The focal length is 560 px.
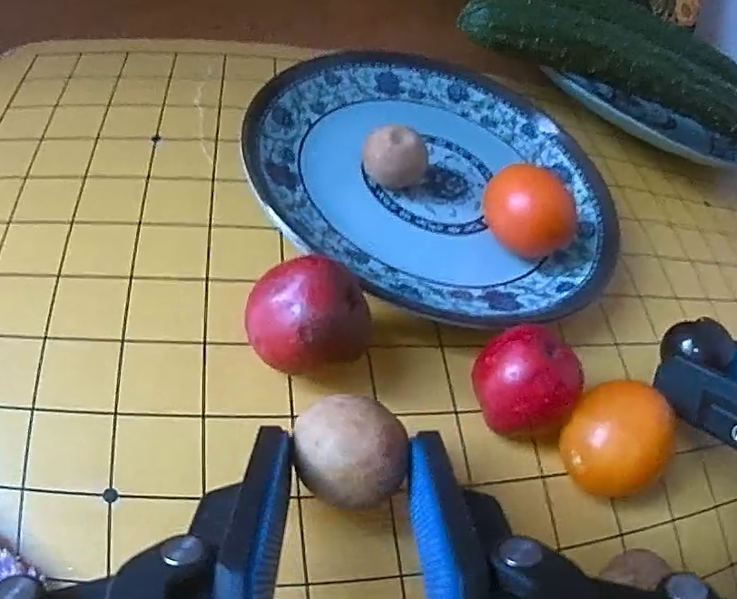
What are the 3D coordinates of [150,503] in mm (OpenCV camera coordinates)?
(-52, 50, 121)

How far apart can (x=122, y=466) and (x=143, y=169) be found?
0.356 ft

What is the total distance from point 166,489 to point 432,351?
8.7 cm

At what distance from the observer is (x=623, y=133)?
0.29 metres

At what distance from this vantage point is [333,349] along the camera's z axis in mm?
133

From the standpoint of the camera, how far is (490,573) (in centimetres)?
7.5

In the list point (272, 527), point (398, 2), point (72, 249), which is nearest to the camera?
point (272, 527)

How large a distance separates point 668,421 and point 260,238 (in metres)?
0.14

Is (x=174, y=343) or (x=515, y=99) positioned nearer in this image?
(x=174, y=343)

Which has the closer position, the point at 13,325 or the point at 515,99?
the point at 13,325

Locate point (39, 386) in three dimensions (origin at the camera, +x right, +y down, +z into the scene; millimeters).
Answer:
(-88, 23, 129)

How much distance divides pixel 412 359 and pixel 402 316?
0.62 inches

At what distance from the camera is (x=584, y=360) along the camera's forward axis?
179 mm

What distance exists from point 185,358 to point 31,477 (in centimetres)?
5.4

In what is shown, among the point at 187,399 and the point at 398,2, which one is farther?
the point at 398,2

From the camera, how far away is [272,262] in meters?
0.17

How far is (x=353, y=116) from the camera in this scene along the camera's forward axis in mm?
221

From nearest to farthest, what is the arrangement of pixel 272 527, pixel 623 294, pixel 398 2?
pixel 272 527 → pixel 623 294 → pixel 398 2

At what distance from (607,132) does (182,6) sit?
250mm

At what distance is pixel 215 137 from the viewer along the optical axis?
20.1 cm

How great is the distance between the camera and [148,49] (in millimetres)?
230

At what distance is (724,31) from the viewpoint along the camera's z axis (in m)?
0.45

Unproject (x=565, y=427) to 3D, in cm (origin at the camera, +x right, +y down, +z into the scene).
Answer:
(5.5, 3.5, 14.3)
